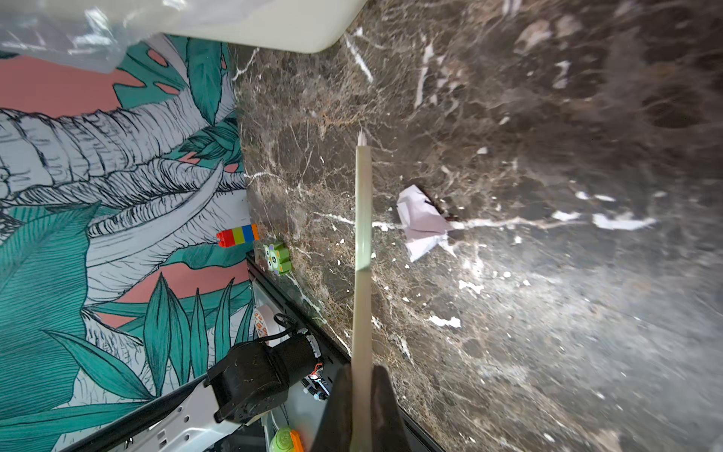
How far away does point x=273, y=388 sit from the point where this was shot in cm? Roughly is fine. Leave out the unit.
=> 35
Looking at this photo, would you say point x=633, y=263 is nearer to the camera than point x=409, y=119? Reply YES or NO.
=> YES
How far apart are point x=435, y=111 and point x=633, y=263 in real space, point to point in cm? Roughly is fine. Leave out the unit.
=> 14
I'd like to know which is nearer the camera: point x=510, y=27 or point x=435, y=111.
=> point x=510, y=27
Give an estimate of the distance between point x=409, y=119 and point x=510, y=27. (Unit: cm) Roughly is fine. Leave out the unit.
=> 8
Quick one: depth of point x=393, y=198 in cm? Roughly is fine. Leave out the unit.
=> 24
Report the depth value at point x=145, y=297. (Unit: cm) Roughly is fine. Leave out the unit.
=> 52
Say how far point x=145, y=297 is from point x=273, y=388. (Unit: cm) Roughly is fine. Leave out the unit.
=> 38
